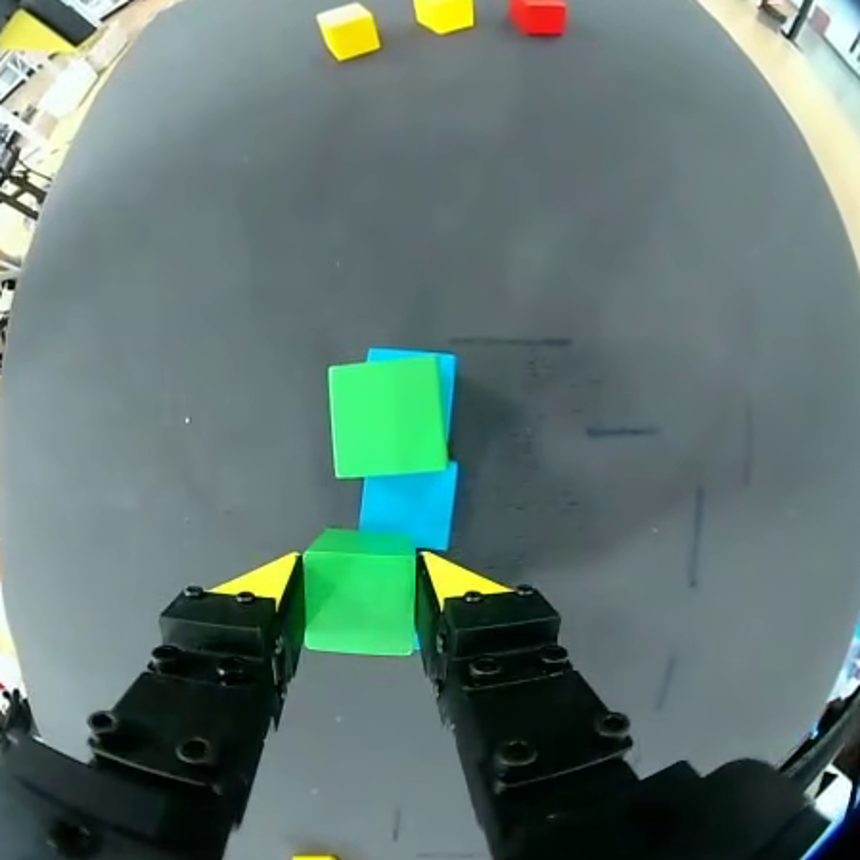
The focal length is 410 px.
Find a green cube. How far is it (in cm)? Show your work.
Position in the image: (385, 405)
Endpoints: (383, 362), (391, 473)
Size in the image = √((391 - 383)² + (473 - 362)²) = 111 px
Real size ≈ 2.9 cm
Distance from the camera = focal length × real size / size in the image = 410 × 2.9 / 111 = 10.7 cm
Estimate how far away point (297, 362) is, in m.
0.17
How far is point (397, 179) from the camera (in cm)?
17.4
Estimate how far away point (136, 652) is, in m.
0.18
